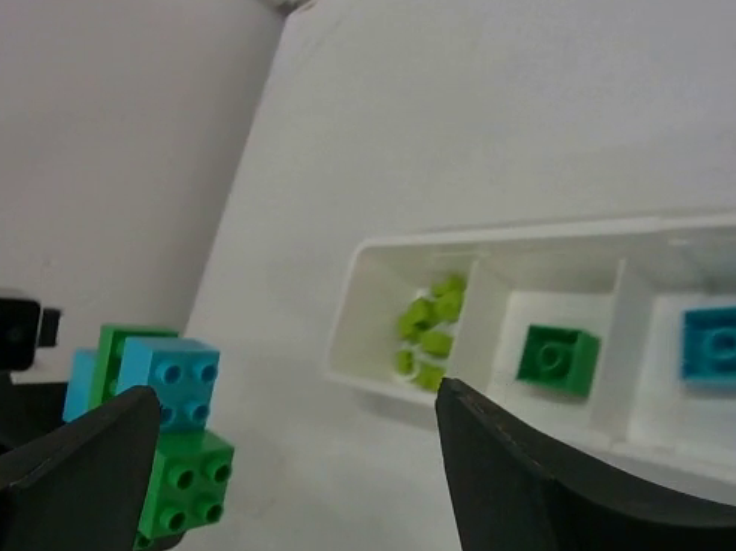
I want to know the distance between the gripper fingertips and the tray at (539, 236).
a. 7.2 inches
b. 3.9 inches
a.
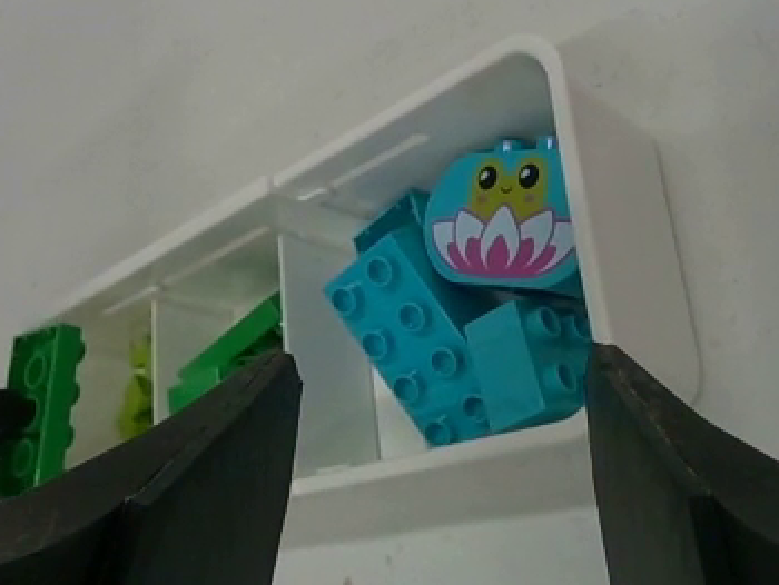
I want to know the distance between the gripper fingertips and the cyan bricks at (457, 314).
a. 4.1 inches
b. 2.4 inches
a.
